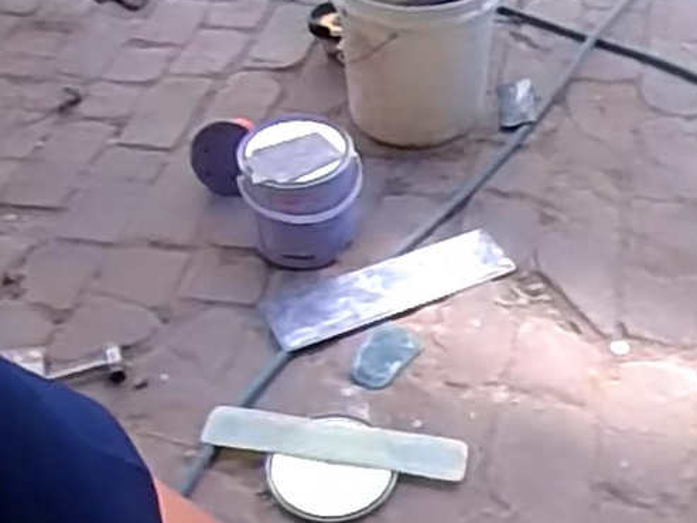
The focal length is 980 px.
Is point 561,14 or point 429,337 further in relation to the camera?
point 561,14

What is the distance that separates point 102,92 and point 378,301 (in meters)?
0.758

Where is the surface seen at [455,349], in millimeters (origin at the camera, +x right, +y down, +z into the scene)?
(140, 115, 1277)

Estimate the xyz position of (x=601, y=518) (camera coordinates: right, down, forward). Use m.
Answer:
(0.281, 0.285, 1.086)

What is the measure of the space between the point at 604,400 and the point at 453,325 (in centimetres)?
22.2

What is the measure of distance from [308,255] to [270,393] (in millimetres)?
223

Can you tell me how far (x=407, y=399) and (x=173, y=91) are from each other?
838mm

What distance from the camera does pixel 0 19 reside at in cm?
204.9

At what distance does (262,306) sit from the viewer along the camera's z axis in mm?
1341

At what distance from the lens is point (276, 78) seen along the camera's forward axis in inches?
69.57

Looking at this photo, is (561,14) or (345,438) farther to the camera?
(561,14)

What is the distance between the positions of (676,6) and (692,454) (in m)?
1.013

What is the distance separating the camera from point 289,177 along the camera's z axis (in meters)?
1.327

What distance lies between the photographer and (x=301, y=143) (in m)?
1.356

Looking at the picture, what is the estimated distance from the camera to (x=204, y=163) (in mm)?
1500

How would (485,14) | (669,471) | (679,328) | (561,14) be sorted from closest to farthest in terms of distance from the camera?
1. (669,471)
2. (679,328)
3. (485,14)
4. (561,14)

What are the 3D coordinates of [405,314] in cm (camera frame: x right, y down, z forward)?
(7.6, 7.1, 131.9)

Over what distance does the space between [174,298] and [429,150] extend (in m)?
0.488

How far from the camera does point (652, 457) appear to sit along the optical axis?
1.137 metres

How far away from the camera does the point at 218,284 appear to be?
1.391 meters

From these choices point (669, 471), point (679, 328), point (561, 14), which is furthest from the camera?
point (561, 14)

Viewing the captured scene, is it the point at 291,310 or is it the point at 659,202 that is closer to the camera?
the point at 291,310

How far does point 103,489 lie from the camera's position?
329mm
